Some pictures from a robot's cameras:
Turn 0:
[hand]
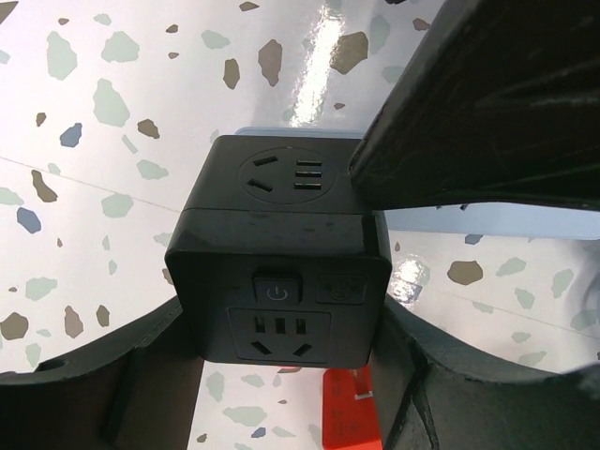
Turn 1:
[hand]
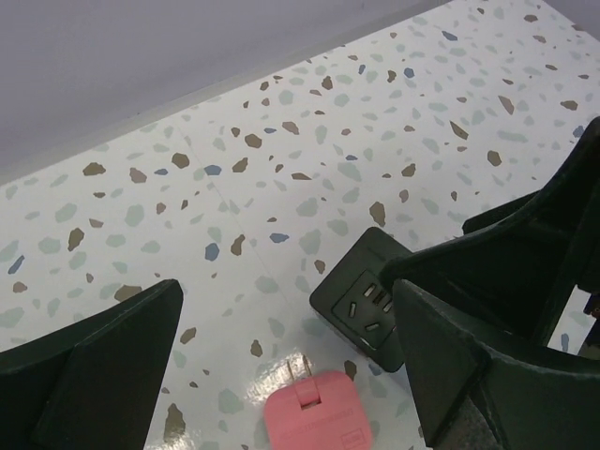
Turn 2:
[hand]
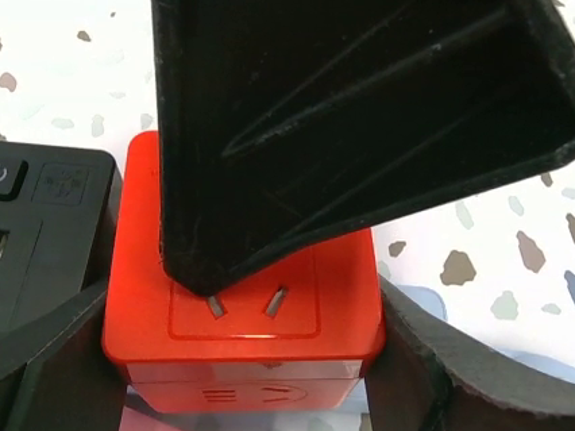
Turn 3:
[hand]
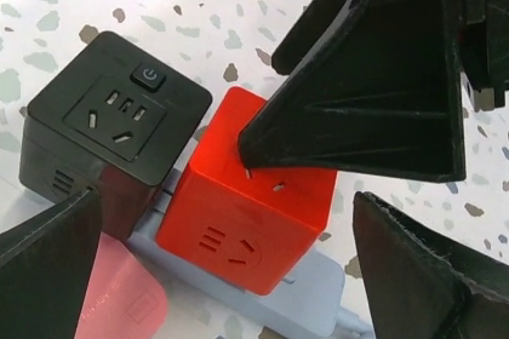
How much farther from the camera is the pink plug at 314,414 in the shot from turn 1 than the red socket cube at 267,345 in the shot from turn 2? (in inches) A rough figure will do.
5 in
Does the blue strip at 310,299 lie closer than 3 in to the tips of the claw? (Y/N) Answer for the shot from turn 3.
N
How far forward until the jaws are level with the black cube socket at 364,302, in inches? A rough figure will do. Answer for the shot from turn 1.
1 in
